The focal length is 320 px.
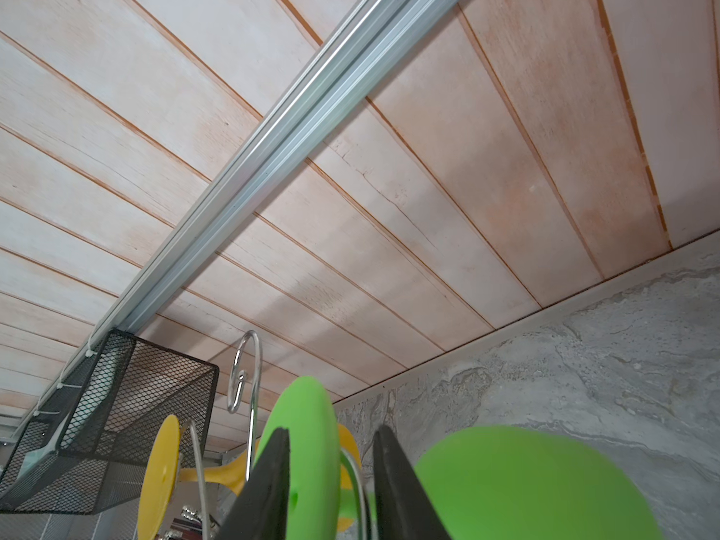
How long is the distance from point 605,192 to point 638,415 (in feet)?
0.650

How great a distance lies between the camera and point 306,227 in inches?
12.67

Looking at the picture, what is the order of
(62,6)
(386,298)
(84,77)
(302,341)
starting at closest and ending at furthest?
(62,6) < (84,77) < (386,298) < (302,341)

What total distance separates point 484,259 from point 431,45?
0.223 metres

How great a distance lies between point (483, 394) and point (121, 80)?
1.558 feet

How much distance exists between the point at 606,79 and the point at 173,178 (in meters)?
0.348

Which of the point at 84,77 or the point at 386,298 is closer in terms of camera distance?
the point at 84,77

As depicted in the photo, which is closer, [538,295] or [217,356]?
[538,295]

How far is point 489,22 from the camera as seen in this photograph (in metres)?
0.216

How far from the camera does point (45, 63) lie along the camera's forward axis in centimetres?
19.7

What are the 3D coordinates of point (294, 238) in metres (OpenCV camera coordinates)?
(-0.070, -0.030, 0.330)

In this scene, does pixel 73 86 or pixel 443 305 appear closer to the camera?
pixel 73 86

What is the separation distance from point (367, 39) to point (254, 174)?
104 mm

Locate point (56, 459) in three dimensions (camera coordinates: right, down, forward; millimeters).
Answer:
(-260, 152, 257)

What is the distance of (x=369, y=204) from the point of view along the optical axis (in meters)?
0.310

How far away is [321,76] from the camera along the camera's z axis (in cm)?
17.9

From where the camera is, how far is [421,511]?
0.217 ft

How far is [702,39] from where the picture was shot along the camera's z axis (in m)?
0.240

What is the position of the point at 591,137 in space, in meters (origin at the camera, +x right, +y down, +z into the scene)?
(0.190, -0.104, 0.284)

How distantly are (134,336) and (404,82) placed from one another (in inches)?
13.83

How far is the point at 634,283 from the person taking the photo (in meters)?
0.382

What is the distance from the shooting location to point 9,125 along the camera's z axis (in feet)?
0.722

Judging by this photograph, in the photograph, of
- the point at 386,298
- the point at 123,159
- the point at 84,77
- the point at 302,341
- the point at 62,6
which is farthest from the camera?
the point at 302,341
